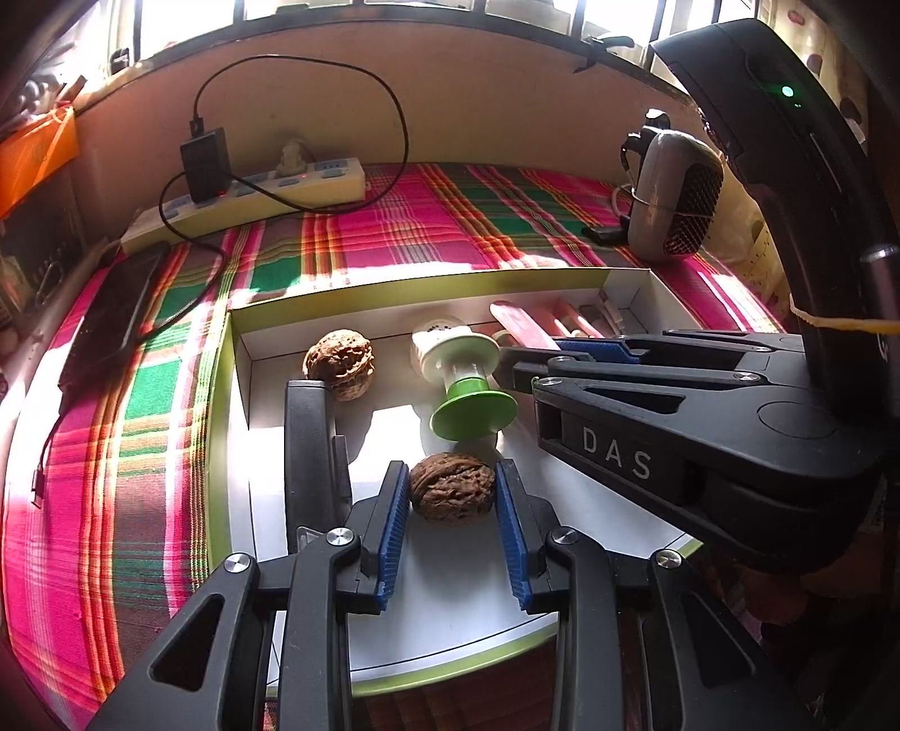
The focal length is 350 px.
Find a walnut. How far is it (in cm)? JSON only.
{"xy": [451, 488], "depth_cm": 10.7}
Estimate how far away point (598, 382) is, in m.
0.081
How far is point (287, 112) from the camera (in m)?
0.274
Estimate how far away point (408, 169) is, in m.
0.353
